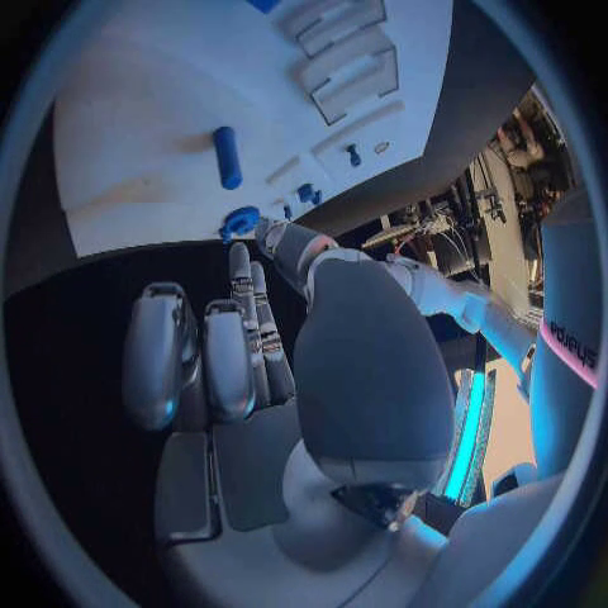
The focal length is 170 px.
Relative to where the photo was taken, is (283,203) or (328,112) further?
(283,203)

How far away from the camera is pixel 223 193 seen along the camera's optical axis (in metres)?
0.18

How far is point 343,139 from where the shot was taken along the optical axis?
0.16 metres

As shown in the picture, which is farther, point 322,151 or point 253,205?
point 253,205

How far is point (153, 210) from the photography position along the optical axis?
0.455ft

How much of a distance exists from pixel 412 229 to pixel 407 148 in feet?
4.42

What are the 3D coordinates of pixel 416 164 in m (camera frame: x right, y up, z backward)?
(0.231, 0.222, -0.251)

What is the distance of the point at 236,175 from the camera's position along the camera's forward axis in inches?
3.96

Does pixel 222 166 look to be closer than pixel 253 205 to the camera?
Yes

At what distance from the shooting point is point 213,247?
1.002 feet

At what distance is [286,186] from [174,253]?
212mm

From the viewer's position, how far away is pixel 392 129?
0.15 meters

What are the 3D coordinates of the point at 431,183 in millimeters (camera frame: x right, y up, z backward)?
(383, 282, -366)

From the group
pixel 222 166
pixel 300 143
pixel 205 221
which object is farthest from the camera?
pixel 205 221

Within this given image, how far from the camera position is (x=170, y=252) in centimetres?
24.0

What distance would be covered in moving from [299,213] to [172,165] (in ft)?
0.88

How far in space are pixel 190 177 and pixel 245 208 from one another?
0.11 meters

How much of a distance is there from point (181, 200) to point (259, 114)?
115mm

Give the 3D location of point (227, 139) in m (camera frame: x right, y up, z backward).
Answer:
(-0.054, 0.096, -0.097)

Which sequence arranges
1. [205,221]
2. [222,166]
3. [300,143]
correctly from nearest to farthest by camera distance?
1. [222,166]
2. [300,143]
3. [205,221]

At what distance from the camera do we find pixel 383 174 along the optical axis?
0.887 feet

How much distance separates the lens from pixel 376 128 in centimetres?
14.6

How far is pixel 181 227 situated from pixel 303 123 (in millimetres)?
196
